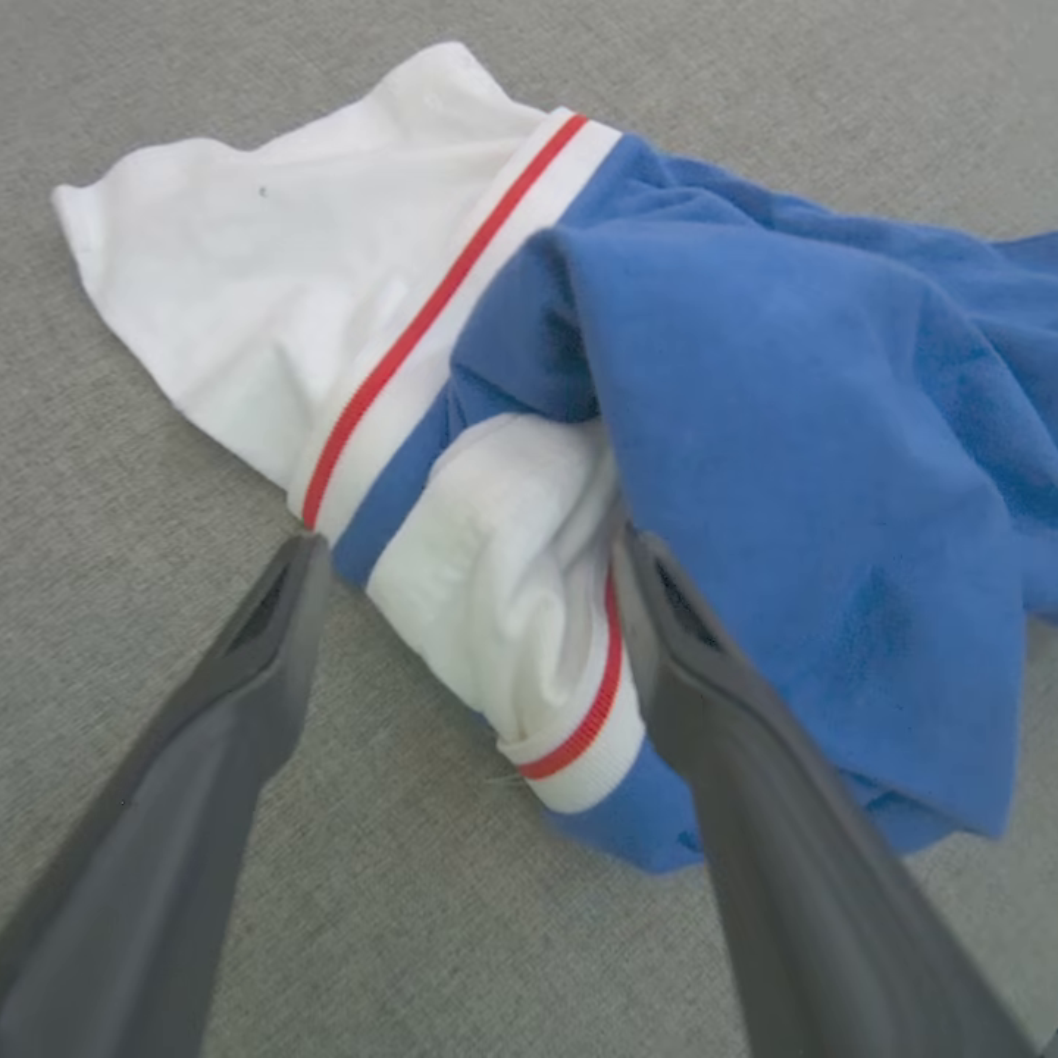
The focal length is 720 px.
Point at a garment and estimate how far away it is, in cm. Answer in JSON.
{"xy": [526, 340], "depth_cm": 14.4}
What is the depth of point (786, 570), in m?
0.137
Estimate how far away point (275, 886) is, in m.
0.155
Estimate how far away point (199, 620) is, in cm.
16.8
